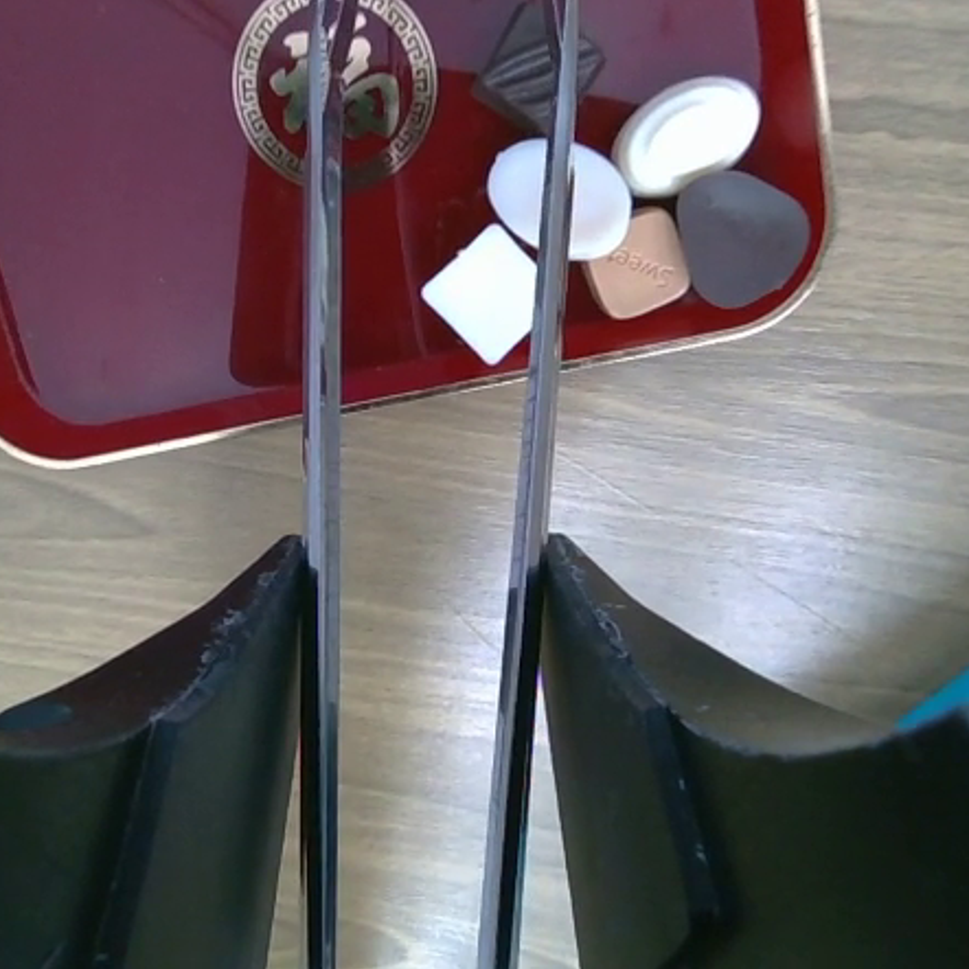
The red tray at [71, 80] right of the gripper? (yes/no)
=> No
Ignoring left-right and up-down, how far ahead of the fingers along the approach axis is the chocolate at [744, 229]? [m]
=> 0.098 m
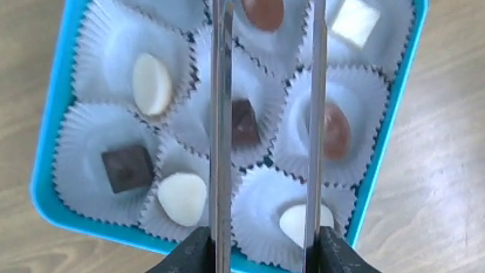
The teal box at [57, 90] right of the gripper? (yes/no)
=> No
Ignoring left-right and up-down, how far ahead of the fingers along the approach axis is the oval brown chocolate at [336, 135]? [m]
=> 0.122 m
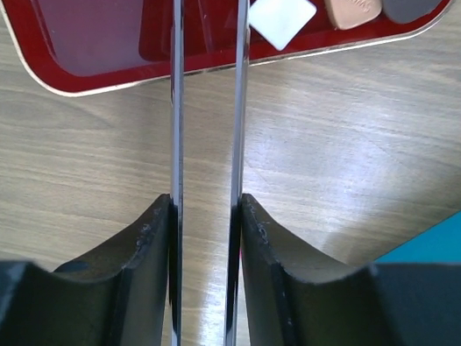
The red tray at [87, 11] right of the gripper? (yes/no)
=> No
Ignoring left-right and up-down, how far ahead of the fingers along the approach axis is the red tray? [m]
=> 0.118 m
